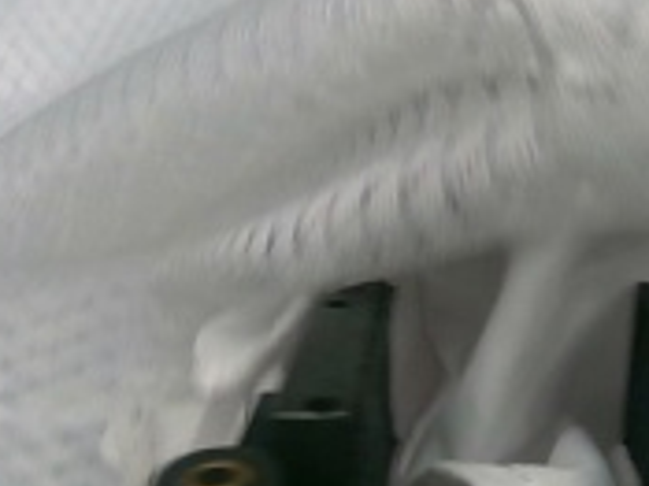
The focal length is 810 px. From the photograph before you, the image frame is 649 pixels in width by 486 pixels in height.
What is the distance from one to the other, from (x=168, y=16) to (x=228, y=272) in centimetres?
14.8

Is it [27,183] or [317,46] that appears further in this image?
[27,183]

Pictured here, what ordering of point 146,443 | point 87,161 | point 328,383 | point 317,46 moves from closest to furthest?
point 328,383 < point 317,46 < point 87,161 < point 146,443

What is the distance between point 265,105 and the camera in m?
0.102

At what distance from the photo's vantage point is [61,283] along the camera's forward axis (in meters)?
0.145

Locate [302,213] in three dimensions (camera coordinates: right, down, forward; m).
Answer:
(-0.002, -0.004, 0.104)

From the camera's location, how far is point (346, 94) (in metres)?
0.097

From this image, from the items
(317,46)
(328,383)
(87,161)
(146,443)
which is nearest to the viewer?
(328,383)

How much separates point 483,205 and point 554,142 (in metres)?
0.011

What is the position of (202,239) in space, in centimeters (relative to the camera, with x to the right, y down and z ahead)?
(-1.7, 0.0, 12.0)

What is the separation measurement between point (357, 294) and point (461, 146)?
0.073 feet

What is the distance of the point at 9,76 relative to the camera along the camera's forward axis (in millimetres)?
241

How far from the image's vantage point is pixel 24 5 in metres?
0.253

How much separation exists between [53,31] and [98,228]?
5.42 inches

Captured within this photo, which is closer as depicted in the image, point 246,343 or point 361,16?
point 361,16

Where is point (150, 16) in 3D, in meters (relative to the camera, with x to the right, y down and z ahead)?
(-0.049, -0.064, 0.245)

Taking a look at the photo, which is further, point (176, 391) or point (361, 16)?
point (176, 391)

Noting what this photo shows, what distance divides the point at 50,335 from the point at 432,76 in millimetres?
93

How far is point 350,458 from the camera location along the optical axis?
7.0 cm

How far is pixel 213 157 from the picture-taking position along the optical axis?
0.108 m

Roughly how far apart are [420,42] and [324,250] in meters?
0.028

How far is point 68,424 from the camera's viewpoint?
15.4 centimetres

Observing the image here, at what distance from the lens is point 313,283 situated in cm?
10.8
